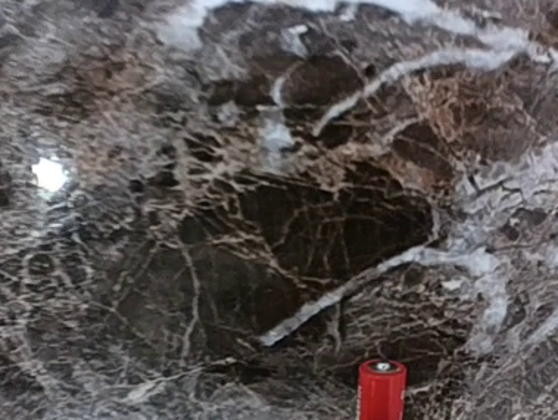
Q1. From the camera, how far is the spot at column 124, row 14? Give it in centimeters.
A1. 10.7cm

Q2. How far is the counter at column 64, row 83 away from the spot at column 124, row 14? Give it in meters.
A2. 0.022m

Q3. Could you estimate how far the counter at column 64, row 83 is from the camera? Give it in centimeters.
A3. 11.0cm

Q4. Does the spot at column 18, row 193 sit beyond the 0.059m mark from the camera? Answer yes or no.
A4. yes

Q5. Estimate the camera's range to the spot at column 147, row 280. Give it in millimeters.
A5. 113mm

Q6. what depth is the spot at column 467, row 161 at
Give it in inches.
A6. 4.0in

